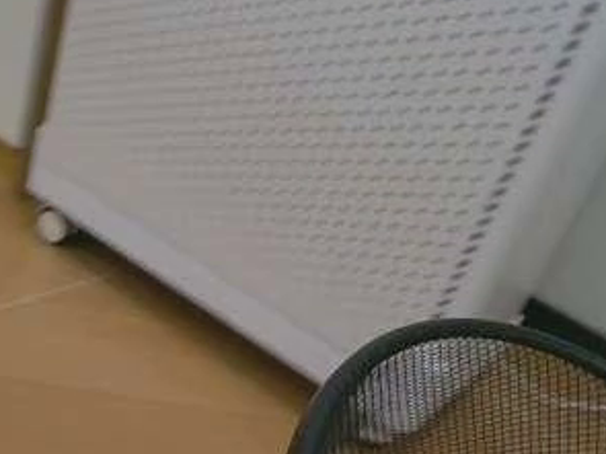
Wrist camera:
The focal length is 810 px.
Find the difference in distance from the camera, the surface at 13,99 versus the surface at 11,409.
12.6 in

